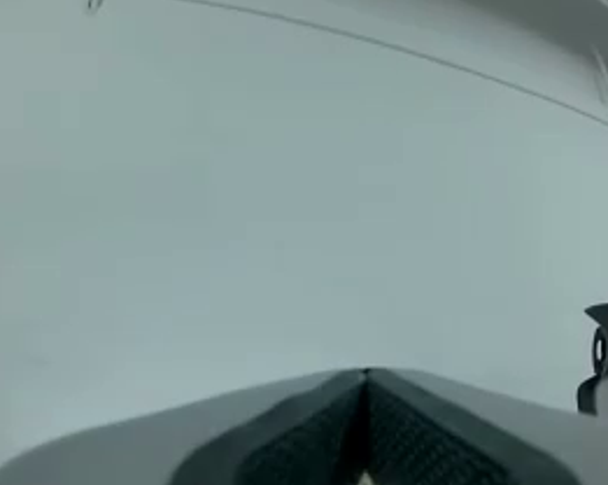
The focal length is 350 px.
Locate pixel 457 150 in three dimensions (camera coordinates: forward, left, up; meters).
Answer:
(1.070, -0.513, 0.307)

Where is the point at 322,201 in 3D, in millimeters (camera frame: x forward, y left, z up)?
(930, -49, 109)

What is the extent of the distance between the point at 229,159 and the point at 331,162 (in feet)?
0.917

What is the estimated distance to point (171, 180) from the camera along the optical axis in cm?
84.9

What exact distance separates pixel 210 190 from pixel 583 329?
1390 mm

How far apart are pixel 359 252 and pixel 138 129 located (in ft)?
2.173

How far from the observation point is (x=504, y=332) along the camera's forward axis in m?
0.992

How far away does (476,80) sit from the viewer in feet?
3.810

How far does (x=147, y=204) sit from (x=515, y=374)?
1178mm

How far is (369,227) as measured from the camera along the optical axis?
946 millimetres

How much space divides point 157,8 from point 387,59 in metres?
0.770

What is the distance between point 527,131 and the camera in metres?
1.181

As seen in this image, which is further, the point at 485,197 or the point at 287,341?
the point at 485,197

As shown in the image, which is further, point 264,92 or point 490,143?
point 490,143

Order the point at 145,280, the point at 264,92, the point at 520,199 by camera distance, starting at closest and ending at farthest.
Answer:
the point at 145,280 → the point at 264,92 → the point at 520,199

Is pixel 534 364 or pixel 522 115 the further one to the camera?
pixel 522 115

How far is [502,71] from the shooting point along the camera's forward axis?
1213 mm

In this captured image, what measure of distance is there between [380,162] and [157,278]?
677 mm

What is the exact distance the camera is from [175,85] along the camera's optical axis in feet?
2.926

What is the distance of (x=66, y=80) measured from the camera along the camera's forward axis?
81.9 cm

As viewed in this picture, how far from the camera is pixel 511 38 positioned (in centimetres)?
129.2

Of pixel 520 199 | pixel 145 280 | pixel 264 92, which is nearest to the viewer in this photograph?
pixel 145 280

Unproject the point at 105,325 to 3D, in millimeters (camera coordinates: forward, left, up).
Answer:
(758, 447, -191)
